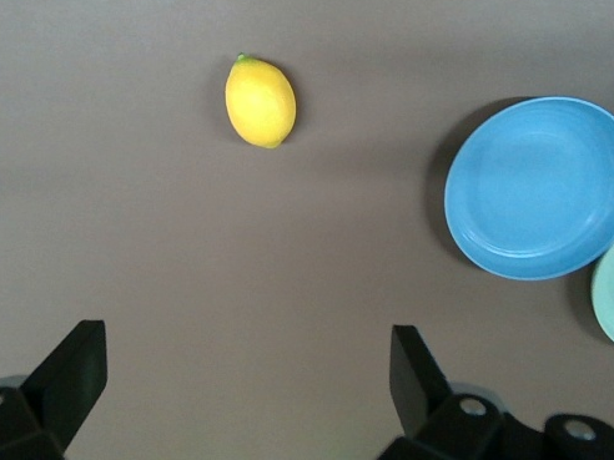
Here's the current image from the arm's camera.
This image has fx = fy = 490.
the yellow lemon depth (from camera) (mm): 434
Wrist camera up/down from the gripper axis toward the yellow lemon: up
